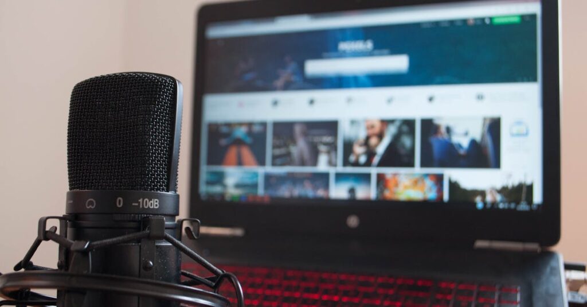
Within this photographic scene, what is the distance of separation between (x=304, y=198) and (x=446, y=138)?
0.22m

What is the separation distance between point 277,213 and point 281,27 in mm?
293

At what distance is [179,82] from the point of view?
349 millimetres

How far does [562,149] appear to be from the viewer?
2.97 ft

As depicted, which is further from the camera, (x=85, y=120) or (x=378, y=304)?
(x=378, y=304)

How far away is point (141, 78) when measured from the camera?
0.34 m

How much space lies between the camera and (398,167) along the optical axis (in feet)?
2.65

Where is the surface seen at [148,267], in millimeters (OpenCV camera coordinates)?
(-82, 64, 320)

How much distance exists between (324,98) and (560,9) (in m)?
0.35

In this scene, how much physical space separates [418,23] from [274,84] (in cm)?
23

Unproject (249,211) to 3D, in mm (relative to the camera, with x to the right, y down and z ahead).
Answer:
(-68, 89, 874)

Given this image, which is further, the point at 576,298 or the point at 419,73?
the point at 419,73

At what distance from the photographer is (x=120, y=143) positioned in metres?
0.33

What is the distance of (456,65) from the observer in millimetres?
806

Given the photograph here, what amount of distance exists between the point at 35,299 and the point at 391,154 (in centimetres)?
56

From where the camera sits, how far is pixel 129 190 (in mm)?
328

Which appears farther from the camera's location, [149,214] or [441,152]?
[441,152]

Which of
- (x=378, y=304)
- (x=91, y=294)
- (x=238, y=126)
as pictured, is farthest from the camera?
(x=238, y=126)

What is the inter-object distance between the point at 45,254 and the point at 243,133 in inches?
14.2

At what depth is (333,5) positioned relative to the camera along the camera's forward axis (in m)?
0.88

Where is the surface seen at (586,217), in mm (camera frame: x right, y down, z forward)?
(459, 100, 888)

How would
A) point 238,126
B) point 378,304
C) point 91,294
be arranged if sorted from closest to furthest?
point 91,294 < point 378,304 < point 238,126

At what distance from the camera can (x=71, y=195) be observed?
34 centimetres
